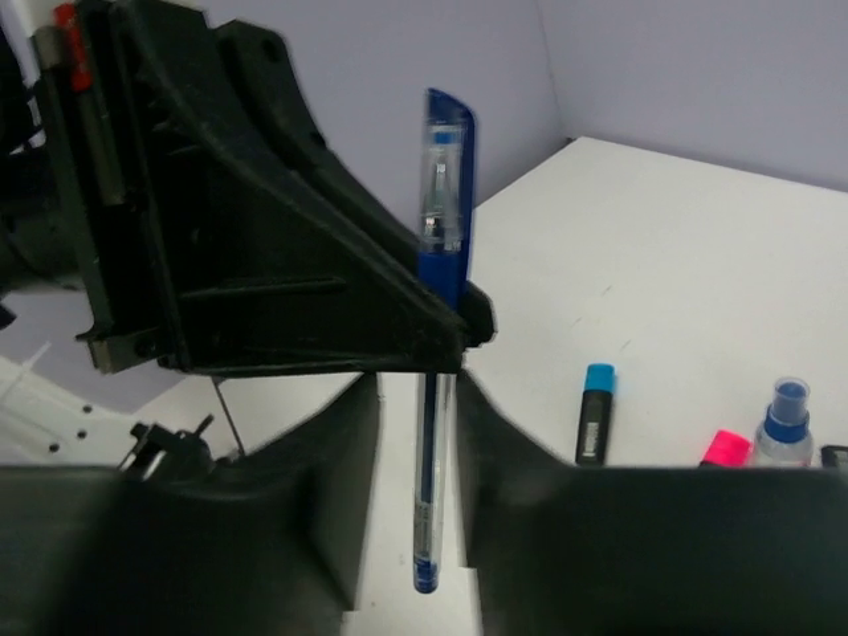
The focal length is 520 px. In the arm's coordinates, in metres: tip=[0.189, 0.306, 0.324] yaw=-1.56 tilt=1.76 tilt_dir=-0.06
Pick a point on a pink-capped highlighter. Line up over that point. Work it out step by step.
Pink-capped highlighter: pixel (725, 448)
Where the gripper would land: (415, 380)
Offset right in the image ≈ 0.139 m
Offset up in the image ≈ 0.143 m (as if seen from straight overhead; perspective puts the point's pixel below the landing spot)
Image right, in the arm's axes = (cos(yaw), sin(yaw)) = (cos(-1.56), sin(-1.56)) = (0.011, -1.000)
Image up, in the arm's axes = (-sin(yaw), cos(yaw)) = (1.000, 0.011)
Move = offset right × image right + offset up × image up = 0.139 × (0.011, -1.000) + 0.143 × (1.000, 0.011) = (0.145, -0.137) m
Target = tip + move = (0.189, 0.306) + (0.145, -0.137) = (0.334, 0.169) m
Distance to move = √(0.145² + (-0.137)²) = 0.199 m
Lined up already (within 0.02 m)? 0.199 ≥ 0.02, so no
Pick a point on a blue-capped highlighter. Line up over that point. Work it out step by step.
Blue-capped highlighter: pixel (595, 414)
Where the gripper would land: (415, 380)
Offset right in the image ≈ 0.052 m
Offset up in the image ≈ 0.200 m (as if seen from straight overhead; perspective puts the point's pixel below the landing spot)
Image right, in the arm's axes = (cos(yaw), sin(yaw)) = (cos(-1.56), sin(-1.56)) = (0.011, -1.000)
Image up, in the arm's axes = (-sin(yaw), cos(yaw)) = (1.000, 0.011)
Move = offset right × image right + offset up × image up = 0.052 × (0.011, -1.000) + 0.200 × (1.000, 0.011) = (0.201, -0.050) m
Target = tip + move = (0.189, 0.306) + (0.201, -0.050) = (0.390, 0.256) m
Distance to move = √(0.201² + (-0.050)²) = 0.207 m
Lined up already (within 0.02 m)? 0.207 ≥ 0.02, so no
